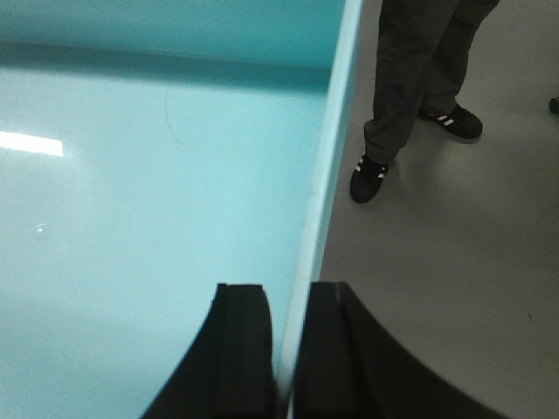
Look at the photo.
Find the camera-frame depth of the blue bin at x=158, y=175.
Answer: 8.7 in
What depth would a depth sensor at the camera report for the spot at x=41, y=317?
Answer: 8.6 in
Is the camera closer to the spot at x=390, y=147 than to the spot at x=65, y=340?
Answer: No
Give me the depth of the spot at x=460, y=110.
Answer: 55.5 in
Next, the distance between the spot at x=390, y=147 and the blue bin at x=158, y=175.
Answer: 42.5 in
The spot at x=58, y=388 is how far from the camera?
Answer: 8.3 in
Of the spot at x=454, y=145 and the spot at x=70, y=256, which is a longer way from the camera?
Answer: The spot at x=454, y=145
